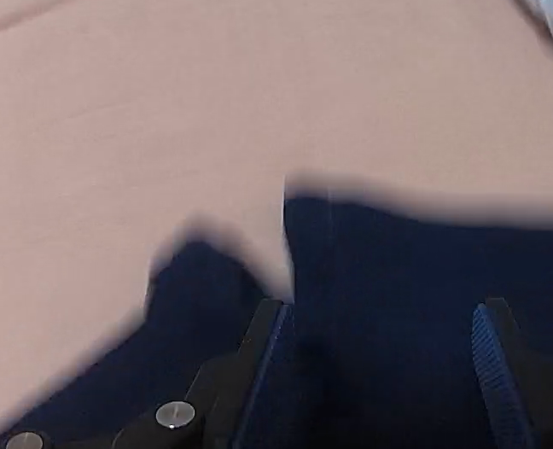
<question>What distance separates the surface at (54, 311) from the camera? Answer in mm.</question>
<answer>216</answer>
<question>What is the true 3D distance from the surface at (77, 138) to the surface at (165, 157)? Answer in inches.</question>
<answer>2.1</answer>
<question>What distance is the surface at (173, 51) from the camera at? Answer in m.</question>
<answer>0.284</answer>
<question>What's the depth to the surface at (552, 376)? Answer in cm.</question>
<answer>8.3</answer>
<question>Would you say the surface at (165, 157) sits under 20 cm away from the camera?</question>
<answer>Nope.</answer>
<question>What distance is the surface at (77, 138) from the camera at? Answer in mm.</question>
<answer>258</answer>
